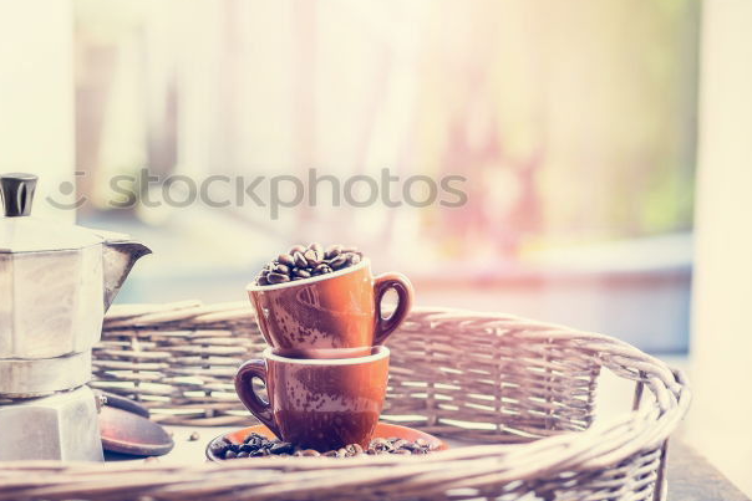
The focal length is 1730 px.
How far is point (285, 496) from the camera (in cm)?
72.3
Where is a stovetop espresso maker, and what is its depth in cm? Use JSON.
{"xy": [0, 322], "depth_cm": 85.0}
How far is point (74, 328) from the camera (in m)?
0.871
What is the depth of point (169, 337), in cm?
105.8
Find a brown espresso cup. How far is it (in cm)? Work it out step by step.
Location: (330, 312)
Edges: (257, 322), (411, 301)
Apparent span = √((411 - 257)² + (322 - 301)²) = 155 px
Actual span ≈ 8.0 cm
Distance from the camera = focal length · actual span / apparent span = 1730 · 8.0 / 155 = 89.3 cm
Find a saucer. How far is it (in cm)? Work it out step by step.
Location: (376, 433)
Edges: (204, 448), (446, 443)
Apparent span = √((446 - 204)² + (448 - 443)²) = 242 px
Actual span ≈ 12.9 cm
Distance from the camera = focal length · actual span / apparent span = 1730 · 12.9 / 242 = 92.2 cm
